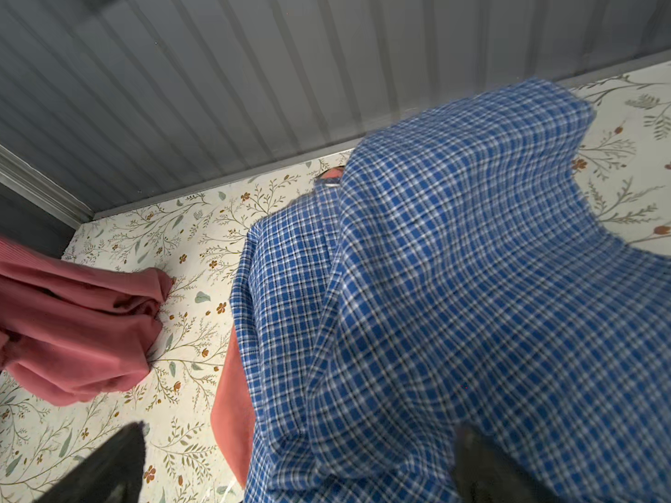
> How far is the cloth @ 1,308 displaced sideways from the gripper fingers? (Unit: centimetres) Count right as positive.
-32.2
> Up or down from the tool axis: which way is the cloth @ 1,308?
down
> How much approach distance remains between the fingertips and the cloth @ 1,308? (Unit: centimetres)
22.1
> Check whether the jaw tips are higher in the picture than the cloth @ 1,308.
no
